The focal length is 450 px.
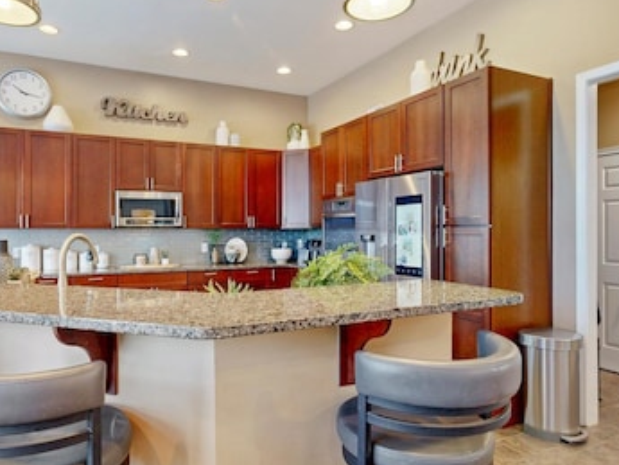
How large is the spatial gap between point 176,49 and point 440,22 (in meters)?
2.53

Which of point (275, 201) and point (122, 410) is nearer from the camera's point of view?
point (122, 410)

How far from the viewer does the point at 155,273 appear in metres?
4.60

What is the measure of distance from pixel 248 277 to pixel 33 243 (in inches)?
93.5

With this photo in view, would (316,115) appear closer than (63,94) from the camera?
No

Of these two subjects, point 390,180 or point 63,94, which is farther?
point 63,94

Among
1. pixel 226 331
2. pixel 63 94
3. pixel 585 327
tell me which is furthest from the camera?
pixel 63 94

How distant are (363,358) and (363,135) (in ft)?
11.1

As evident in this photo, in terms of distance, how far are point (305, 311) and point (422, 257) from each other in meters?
2.23

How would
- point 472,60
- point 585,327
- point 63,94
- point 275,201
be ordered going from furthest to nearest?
point 275,201 > point 63,94 > point 472,60 > point 585,327

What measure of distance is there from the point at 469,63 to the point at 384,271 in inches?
96.2

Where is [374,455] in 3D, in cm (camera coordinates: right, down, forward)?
(17, 62, 127)

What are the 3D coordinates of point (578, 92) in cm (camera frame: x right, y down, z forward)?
(175, -92, 310)

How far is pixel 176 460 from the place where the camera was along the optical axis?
1338 millimetres

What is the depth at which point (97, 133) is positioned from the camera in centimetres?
481

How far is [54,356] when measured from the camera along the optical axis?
4.90 ft

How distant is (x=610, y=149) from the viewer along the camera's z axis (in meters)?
4.46

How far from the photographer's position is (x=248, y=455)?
136 cm

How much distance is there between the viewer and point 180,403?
4.37ft

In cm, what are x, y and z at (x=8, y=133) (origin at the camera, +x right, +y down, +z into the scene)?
(-300, -98, 418)

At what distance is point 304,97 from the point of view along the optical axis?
6.18 m

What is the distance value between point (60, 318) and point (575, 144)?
3.24 m

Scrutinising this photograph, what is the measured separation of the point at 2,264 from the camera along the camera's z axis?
246 centimetres
